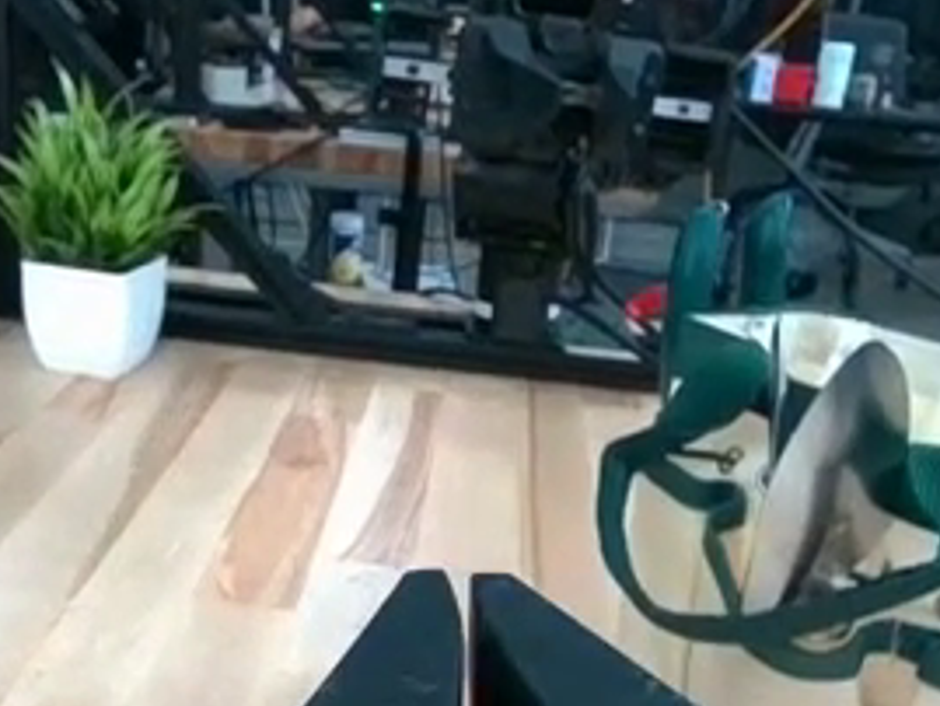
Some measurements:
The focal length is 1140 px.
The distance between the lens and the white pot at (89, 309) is 0.663 m.
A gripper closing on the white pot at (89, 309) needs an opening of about 0.078 m.
